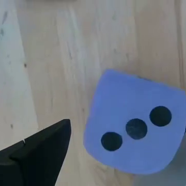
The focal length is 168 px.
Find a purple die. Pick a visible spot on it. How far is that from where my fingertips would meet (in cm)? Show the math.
Where the fingertips would meet: at (127, 123), depth ≈ 11.0 cm
Purple die: at (136, 128), depth ≈ 13.0 cm
Ahead = object depth - fingertip depth = 13.0 - 11.0 = 2.0 cm
Right of the fingertips ≈ 0.9 cm
Down from the fingertips ≈ 0.7 cm
Total distance = √(ahead² + right² + down²) = √(2.0² + 0.9² + 0.7²) = 2.3 cm
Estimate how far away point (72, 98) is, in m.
0.213
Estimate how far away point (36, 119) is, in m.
0.220
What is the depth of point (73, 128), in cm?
21.9
